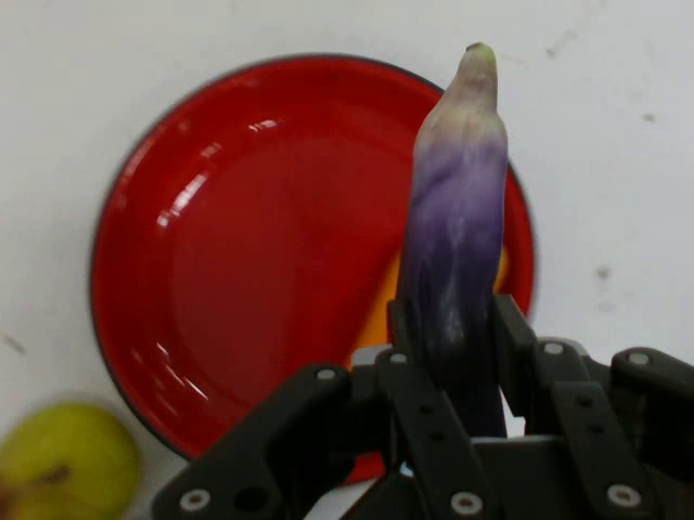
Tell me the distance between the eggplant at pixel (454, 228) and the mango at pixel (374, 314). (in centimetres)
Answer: About 20 cm apart.
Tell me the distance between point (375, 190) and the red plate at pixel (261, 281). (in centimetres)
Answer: About 9 cm apart.
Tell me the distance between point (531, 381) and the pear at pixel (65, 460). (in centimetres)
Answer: About 25 cm apart.
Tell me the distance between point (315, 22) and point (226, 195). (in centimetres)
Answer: About 13 cm apart.
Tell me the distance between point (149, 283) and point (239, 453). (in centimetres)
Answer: About 29 cm apart.
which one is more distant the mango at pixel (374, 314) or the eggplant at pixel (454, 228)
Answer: The mango is the farther one.
